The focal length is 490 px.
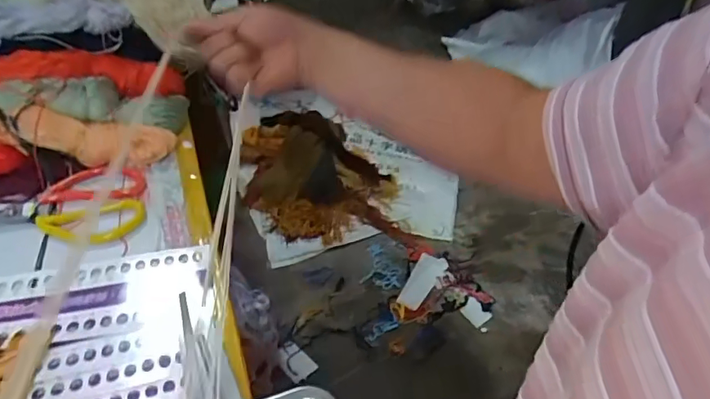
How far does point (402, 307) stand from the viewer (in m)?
1.160

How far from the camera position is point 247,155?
4.543 feet

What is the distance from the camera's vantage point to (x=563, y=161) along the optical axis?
35.0cm

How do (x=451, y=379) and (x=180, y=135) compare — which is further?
(x=451, y=379)

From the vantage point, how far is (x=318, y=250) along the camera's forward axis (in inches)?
49.48

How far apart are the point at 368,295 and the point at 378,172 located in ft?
1.382

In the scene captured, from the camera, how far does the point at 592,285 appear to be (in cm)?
29.8

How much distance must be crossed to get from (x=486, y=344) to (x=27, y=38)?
100.0 cm

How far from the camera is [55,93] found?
0.550m

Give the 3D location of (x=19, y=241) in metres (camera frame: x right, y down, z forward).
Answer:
(-0.334, 0.042, 0.476)

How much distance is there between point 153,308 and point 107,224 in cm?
12.6

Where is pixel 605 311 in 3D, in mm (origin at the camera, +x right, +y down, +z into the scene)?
(143, 64, 286)

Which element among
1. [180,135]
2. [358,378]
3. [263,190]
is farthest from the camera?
[263,190]

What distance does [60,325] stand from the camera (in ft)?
1.364

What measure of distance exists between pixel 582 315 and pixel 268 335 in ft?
2.127

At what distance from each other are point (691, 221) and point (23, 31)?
65.0cm

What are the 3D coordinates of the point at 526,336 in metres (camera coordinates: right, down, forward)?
(0.384, 0.307, 1.114)

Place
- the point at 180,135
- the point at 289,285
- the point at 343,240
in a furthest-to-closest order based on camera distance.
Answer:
the point at 343,240, the point at 289,285, the point at 180,135

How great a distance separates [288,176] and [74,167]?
912 millimetres

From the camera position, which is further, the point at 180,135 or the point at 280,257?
the point at 280,257

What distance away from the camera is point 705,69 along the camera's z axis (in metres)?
0.244

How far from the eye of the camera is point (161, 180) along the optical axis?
0.549 meters

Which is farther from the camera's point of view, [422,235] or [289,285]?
[422,235]
